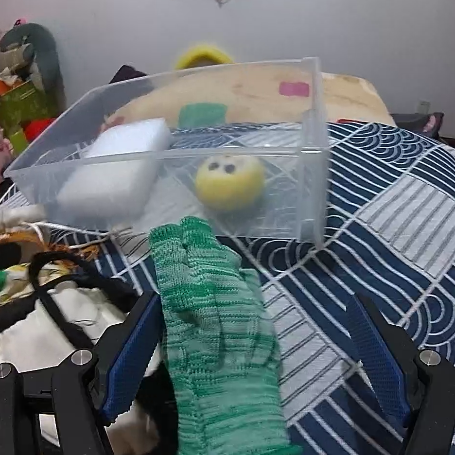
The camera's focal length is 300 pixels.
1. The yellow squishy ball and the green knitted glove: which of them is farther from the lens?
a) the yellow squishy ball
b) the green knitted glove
a
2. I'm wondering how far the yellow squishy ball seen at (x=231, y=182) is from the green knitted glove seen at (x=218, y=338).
3 inches
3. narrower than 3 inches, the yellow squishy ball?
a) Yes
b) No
a
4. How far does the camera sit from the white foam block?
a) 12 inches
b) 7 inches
b
